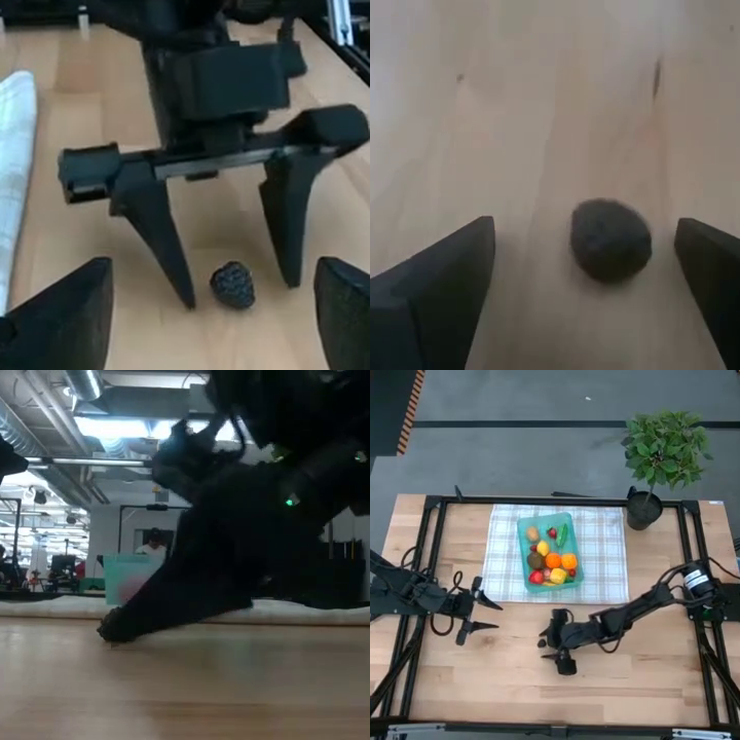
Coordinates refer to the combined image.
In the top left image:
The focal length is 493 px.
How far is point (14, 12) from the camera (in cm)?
62.1
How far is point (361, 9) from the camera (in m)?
0.694
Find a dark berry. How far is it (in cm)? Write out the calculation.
Position in the image: (234, 284)
Opposite edges: (223, 266), (245, 309)
Apparent size = sqrt((245 - 223)^2 + (309 - 266)^2) = 48 px
Actual size: about 2.7 cm
Depth = focal length * actual size / apparent size = 493 * 2.7 / 48 = 27.7 cm
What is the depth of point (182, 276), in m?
0.277
